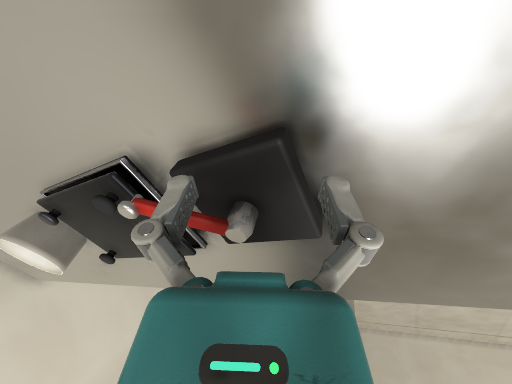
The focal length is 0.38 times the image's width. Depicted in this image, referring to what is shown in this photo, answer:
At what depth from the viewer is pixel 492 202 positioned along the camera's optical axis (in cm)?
14.0

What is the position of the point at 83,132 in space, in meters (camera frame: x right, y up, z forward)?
(-0.155, 0.053, 0.188)

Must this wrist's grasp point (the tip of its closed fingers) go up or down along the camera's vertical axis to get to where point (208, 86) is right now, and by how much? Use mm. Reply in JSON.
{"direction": "up", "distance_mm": 63}

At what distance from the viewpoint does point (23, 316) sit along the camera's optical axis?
27.37 inches

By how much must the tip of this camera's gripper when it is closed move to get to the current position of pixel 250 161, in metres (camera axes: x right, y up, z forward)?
(-0.005, 0.017, 0.020)

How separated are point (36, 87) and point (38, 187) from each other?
178 millimetres

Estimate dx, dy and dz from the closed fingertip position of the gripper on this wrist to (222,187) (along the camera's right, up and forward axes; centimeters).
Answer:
(-2.7, 0.0, 4.4)

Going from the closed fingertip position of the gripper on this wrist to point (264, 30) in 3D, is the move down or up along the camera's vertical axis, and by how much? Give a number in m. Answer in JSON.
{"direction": "up", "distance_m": 0.078}

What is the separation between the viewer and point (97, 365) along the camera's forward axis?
0.845m

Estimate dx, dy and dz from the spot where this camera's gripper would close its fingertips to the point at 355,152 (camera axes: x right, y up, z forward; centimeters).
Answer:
(6.5, 2.2, 1.9)

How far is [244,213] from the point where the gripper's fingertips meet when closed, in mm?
41

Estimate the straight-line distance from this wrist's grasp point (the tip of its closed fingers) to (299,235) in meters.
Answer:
0.083

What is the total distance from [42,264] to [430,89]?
0.540m

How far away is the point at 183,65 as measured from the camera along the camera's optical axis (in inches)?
5.05

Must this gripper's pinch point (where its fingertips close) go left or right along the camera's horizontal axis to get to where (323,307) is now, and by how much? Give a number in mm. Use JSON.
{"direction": "right", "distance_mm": 16}

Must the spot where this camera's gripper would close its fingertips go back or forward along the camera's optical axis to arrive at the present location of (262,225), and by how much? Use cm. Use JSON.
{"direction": "forward", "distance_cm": 6.4}

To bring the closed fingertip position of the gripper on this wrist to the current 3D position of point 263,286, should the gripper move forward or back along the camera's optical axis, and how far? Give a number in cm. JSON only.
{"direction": "back", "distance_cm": 5.9}

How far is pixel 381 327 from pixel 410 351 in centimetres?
30.1

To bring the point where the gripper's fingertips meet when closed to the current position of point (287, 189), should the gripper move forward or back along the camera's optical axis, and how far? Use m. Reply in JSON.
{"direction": "forward", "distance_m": 0.029}

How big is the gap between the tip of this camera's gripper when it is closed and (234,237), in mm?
53
